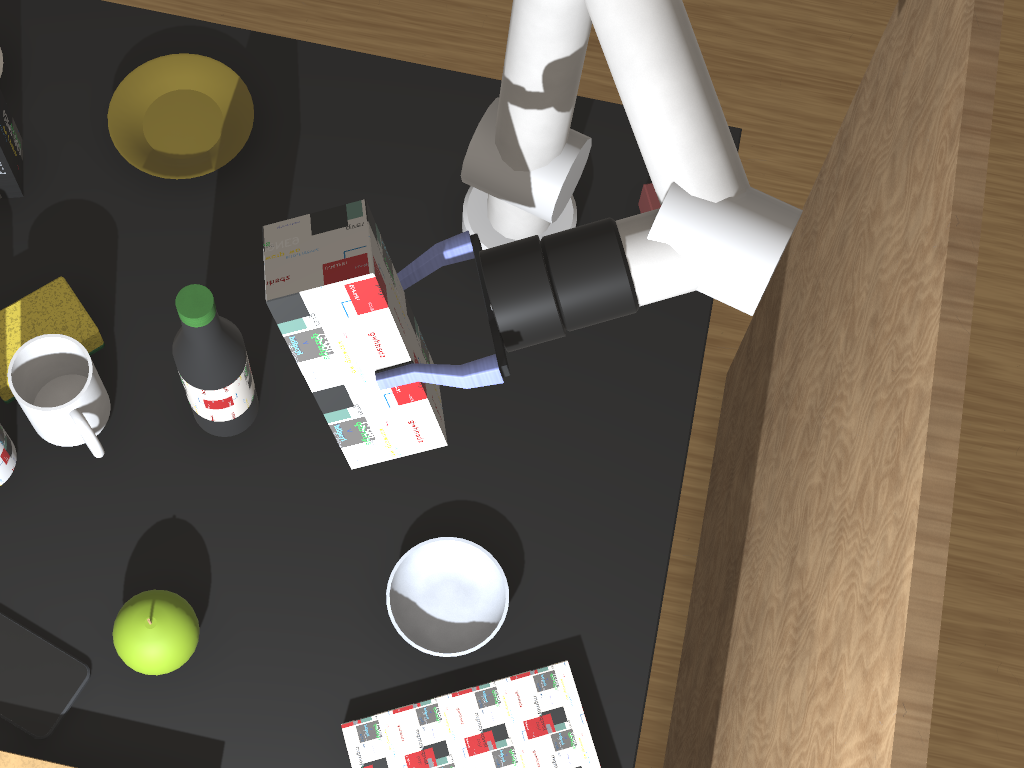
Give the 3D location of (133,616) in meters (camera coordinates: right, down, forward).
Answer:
(-0.316, 0.194, 1.381)

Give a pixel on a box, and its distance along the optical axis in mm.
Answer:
(351,331), 1149 mm

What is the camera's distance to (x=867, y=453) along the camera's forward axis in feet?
3.851

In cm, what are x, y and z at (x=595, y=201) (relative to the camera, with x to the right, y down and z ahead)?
(8.2, -17.9, 162.2)

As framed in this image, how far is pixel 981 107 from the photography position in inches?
43.03

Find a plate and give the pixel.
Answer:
(180, 116)

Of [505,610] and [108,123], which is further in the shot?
[108,123]

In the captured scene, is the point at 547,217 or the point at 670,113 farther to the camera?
the point at 547,217

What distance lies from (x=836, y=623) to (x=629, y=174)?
0.616m

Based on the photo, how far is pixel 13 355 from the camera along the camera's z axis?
1.490 m

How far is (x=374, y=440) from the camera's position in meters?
1.243

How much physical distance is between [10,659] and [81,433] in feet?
0.663

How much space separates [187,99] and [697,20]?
41.24 inches

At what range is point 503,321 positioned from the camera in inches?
46.11

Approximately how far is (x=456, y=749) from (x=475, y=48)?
1.298m

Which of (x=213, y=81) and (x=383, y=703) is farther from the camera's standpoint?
(x=213, y=81)

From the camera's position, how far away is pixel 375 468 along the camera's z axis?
1.508 metres

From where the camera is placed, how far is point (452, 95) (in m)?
1.659

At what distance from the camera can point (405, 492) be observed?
1.501 meters
